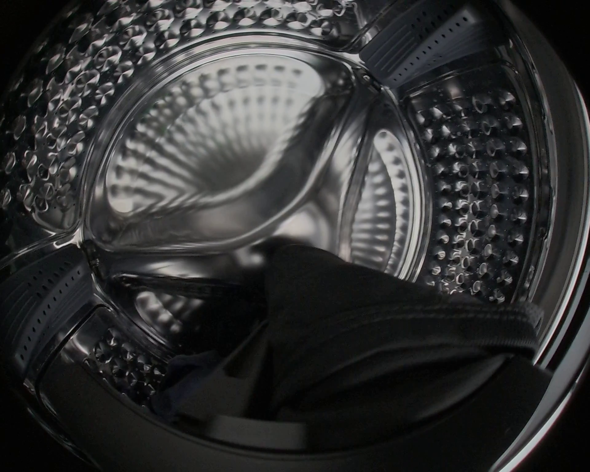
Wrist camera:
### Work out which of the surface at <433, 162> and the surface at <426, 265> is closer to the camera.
surface at <433, 162>

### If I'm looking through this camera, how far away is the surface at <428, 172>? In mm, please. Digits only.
203

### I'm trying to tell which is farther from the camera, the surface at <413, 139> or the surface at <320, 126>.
surface at <413, 139>

